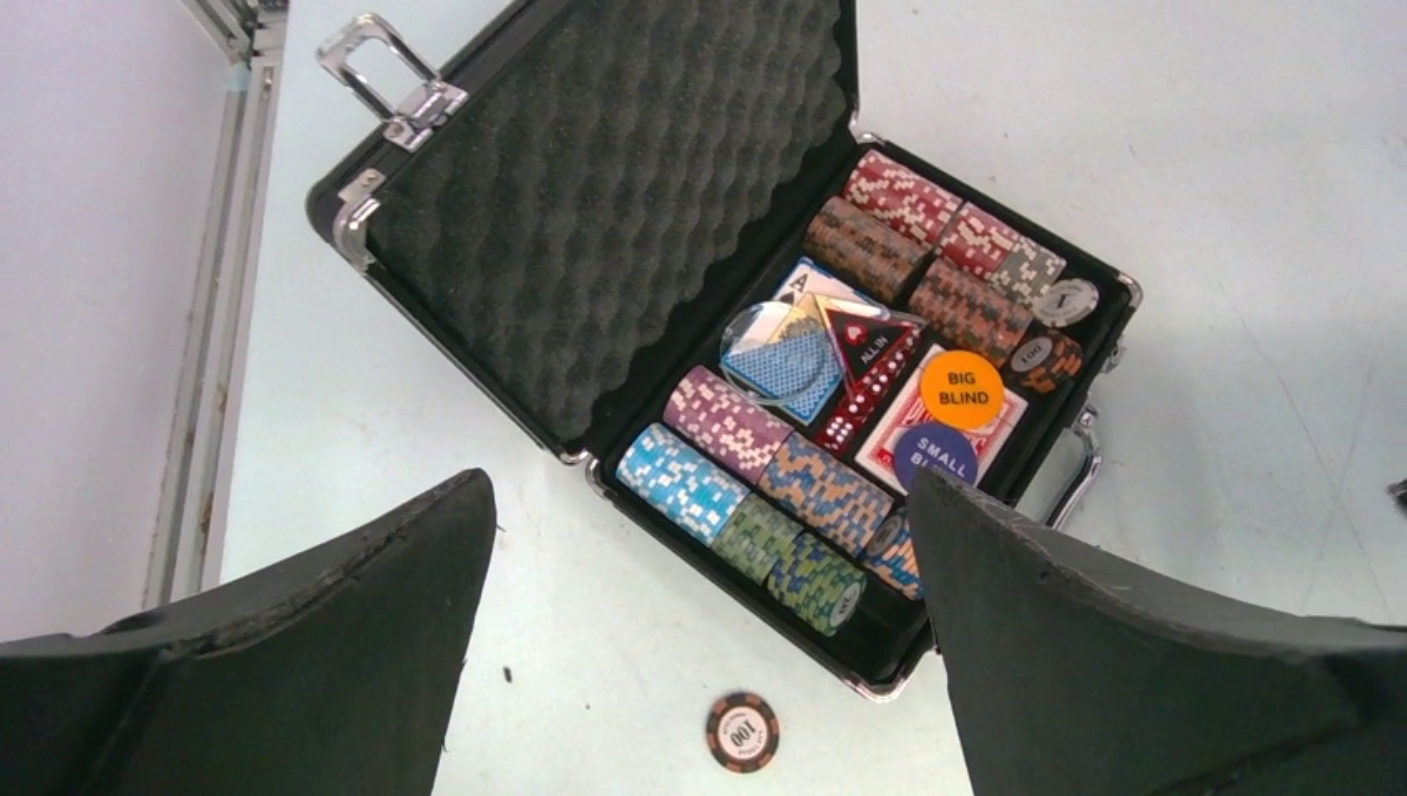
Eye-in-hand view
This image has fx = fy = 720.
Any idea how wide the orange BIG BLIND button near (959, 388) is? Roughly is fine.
~5 cm
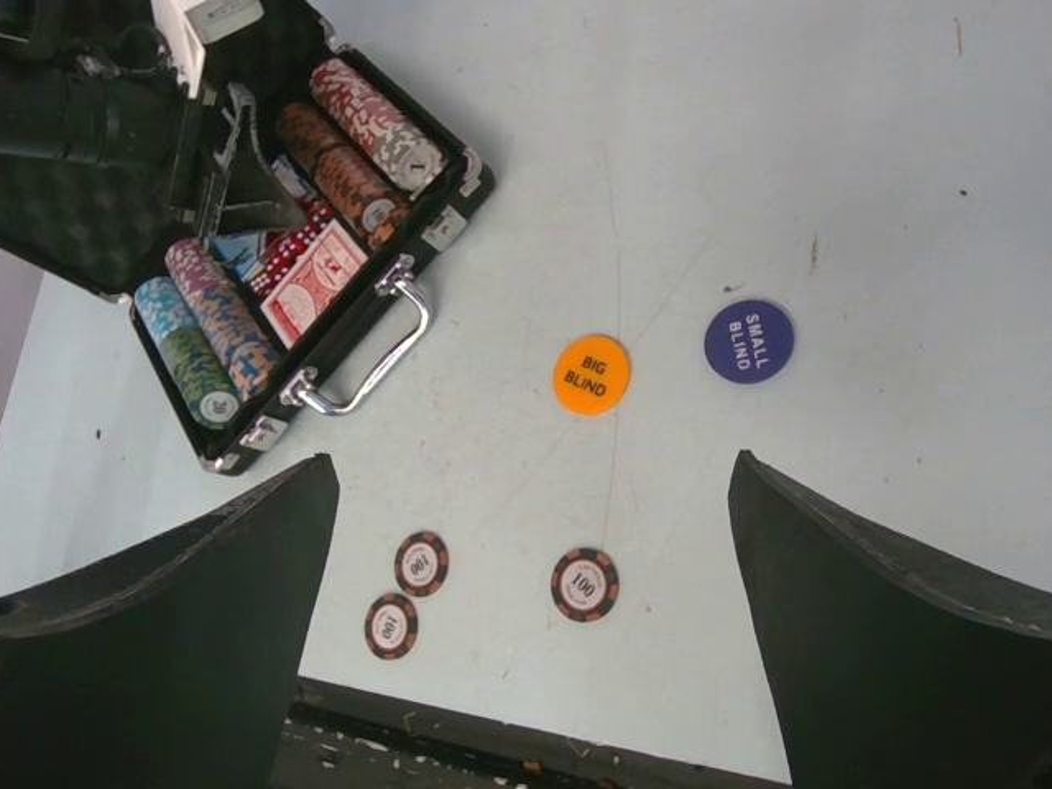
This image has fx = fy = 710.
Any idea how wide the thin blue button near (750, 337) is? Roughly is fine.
~5 cm
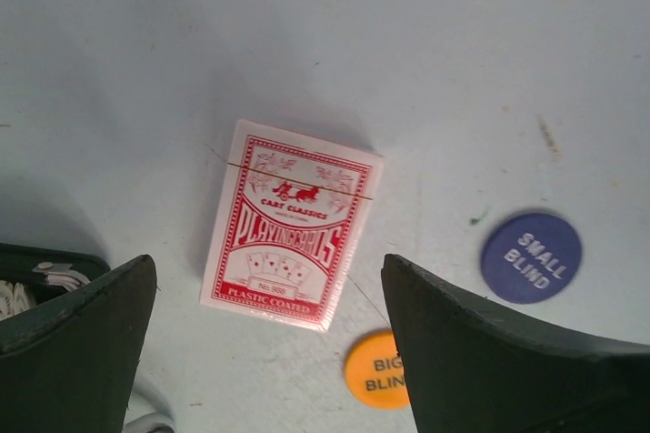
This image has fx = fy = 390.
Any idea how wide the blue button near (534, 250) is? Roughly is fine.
~5 cm
